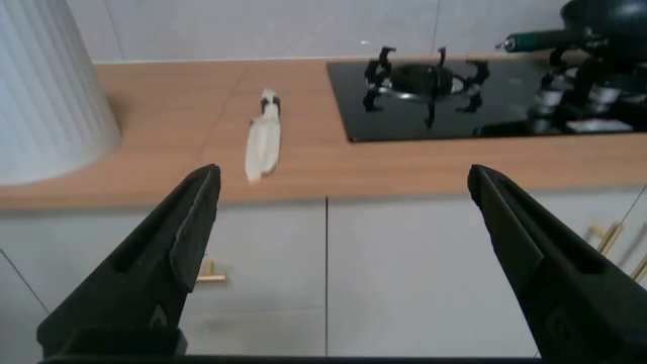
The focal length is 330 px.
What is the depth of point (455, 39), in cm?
85.7
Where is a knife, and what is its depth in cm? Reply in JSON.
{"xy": [263, 147], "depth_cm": 36.4}
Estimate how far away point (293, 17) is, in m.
0.800
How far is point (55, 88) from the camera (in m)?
0.352
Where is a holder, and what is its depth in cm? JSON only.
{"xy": [45, 91], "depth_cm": 34.3}
